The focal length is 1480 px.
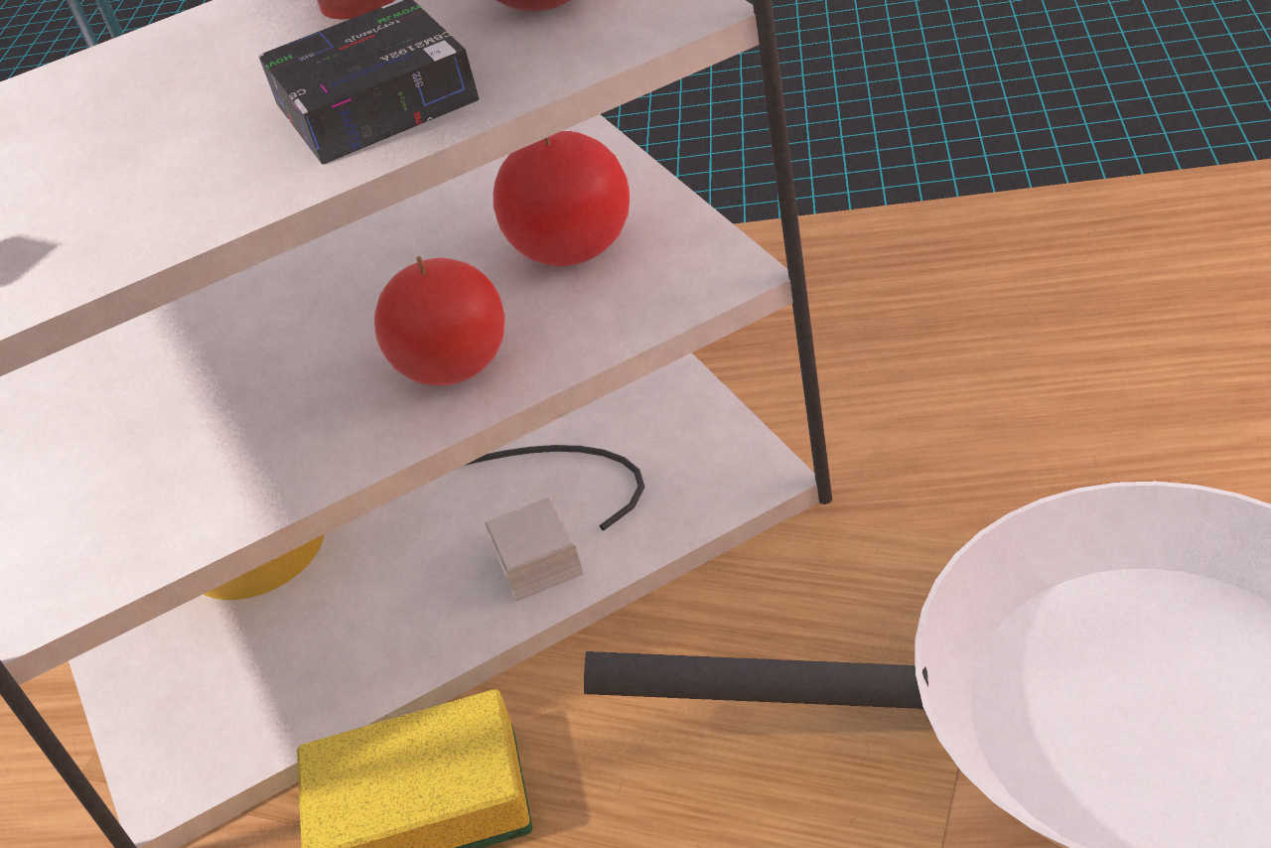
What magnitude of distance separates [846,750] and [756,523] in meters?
0.17

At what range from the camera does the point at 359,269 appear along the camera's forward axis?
34.28 inches

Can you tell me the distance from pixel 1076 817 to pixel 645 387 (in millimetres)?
405

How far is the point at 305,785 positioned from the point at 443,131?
1.140 ft

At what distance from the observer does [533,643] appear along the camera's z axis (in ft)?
2.78

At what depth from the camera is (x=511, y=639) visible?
844mm

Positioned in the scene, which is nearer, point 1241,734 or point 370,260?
point 1241,734

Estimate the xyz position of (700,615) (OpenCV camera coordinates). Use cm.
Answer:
(3.8, 11.0, 85.2)

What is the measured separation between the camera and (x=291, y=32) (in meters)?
0.76

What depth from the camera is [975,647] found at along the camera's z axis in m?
0.79

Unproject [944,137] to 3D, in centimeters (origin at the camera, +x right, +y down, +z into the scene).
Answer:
(54.3, -50.3, 259.5)

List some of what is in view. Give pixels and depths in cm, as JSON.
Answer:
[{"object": "block", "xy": [534, 548], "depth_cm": 85.6}]

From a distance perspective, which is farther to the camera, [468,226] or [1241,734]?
[468,226]

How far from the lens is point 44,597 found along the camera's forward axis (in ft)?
2.33

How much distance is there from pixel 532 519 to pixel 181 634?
22.6cm

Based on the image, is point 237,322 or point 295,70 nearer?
point 295,70

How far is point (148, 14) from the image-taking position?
11.812 ft

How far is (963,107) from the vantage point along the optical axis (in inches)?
104.54
